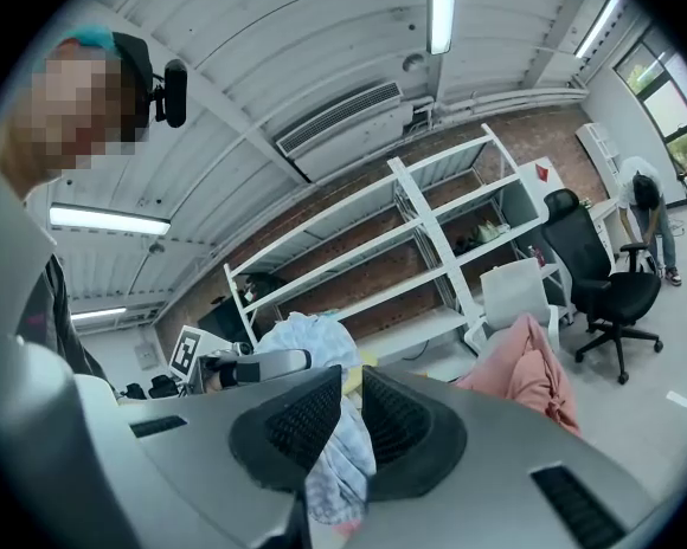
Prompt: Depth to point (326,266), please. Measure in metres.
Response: About 1.51 metres.

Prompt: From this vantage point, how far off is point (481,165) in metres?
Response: About 1.70 metres.

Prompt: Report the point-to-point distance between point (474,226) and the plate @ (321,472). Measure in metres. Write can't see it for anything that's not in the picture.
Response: can't see it

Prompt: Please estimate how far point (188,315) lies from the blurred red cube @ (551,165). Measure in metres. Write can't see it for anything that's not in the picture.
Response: can't see it

